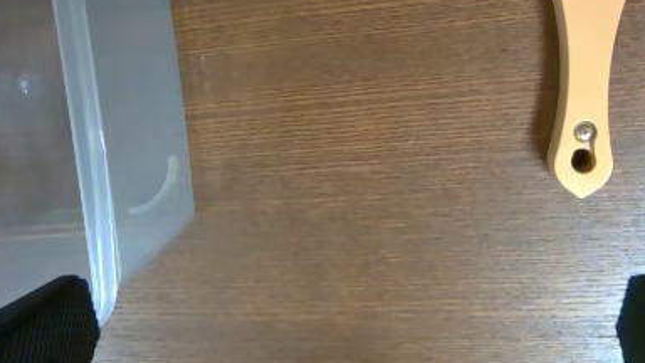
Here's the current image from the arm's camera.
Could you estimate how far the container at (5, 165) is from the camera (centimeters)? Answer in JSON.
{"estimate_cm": 29.5}
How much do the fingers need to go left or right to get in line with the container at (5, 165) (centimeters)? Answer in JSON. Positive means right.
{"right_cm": -18.8}
